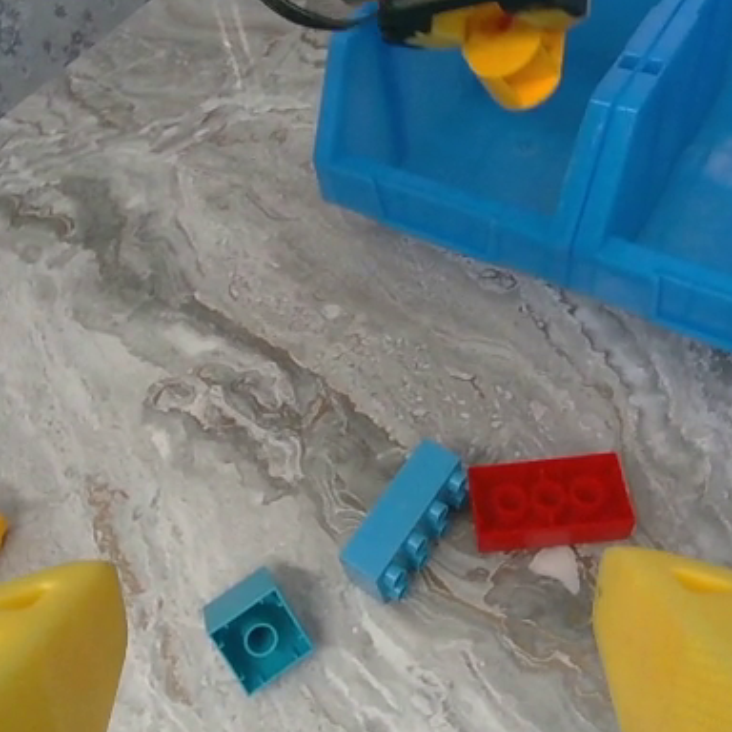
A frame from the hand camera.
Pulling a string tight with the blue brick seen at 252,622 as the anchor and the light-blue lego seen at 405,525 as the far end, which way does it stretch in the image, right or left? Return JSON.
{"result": "right"}
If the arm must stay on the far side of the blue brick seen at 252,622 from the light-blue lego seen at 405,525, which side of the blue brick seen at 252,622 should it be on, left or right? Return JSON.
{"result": "left"}
